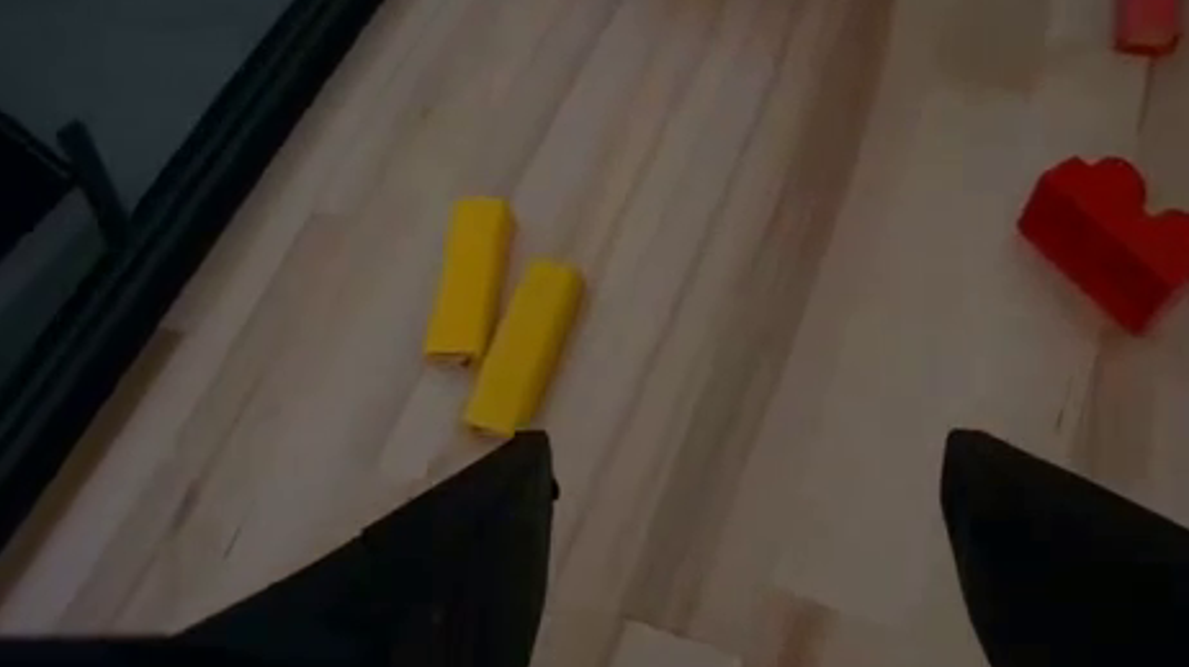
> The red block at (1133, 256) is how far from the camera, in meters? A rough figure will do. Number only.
0.30
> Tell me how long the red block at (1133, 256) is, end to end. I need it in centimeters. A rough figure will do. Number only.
6
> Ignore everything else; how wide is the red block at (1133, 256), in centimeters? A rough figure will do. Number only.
4
